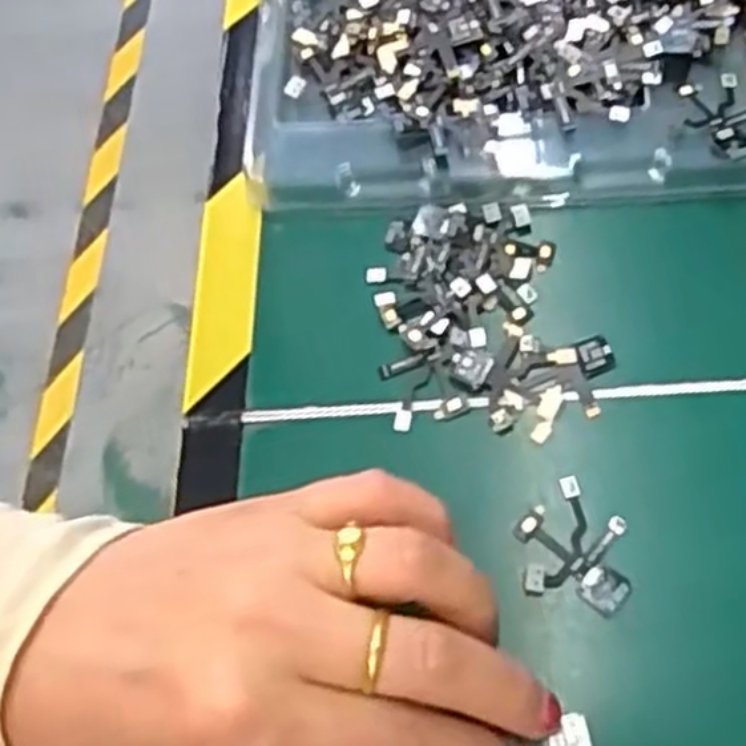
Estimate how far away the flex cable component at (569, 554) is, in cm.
27.1
